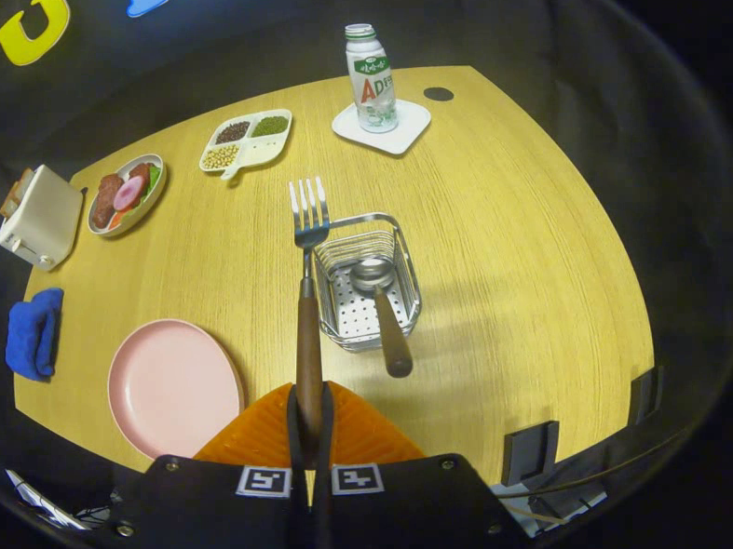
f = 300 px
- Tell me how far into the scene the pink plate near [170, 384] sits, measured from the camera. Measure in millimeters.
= 283
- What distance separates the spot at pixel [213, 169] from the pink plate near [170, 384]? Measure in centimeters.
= 37.6
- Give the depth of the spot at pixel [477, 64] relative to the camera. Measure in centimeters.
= 50.2
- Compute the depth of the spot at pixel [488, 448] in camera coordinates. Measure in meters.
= 0.228
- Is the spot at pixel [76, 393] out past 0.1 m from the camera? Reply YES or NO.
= YES
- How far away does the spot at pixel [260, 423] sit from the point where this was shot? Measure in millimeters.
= 98
